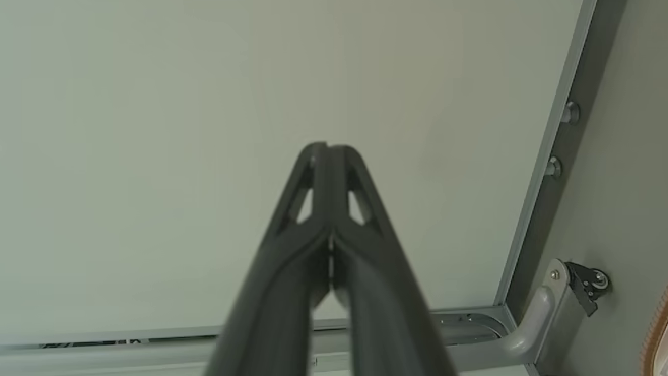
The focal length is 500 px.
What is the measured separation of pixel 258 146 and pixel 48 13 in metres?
0.318

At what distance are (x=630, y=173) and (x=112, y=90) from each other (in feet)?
2.328

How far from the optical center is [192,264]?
82.9cm

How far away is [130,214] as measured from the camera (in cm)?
74.9

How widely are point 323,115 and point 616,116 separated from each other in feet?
1.372

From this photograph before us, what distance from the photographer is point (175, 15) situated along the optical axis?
58.1cm

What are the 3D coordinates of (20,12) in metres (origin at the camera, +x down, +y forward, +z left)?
(-0.207, 0.551, 0.375)

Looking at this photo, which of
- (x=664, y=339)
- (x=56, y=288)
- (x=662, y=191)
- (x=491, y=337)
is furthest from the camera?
(x=491, y=337)

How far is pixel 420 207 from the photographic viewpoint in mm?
821

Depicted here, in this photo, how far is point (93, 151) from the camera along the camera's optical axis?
67.6 cm

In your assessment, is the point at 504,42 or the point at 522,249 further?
the point at 522,249

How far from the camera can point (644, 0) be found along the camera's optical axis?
2.076 ft

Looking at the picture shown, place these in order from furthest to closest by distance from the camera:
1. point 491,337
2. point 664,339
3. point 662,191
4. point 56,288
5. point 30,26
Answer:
point 491,337 > point 56,288 > point 662,191 > point 30,26 > point 664,339

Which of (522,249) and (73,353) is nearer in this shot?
(73,353)

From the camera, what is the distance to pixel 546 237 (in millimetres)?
926

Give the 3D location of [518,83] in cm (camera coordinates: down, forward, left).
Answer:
(-14.8, 70.2, -26.2)

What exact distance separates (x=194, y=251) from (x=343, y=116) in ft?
1.089

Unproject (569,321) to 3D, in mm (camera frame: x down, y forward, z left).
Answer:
(218, 871, -388)

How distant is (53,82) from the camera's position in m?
0.608

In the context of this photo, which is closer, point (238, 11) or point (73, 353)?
point (238, 11)

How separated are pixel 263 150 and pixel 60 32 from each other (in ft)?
1.004

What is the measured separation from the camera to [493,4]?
2.049ft

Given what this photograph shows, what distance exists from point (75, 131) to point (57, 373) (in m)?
0.412
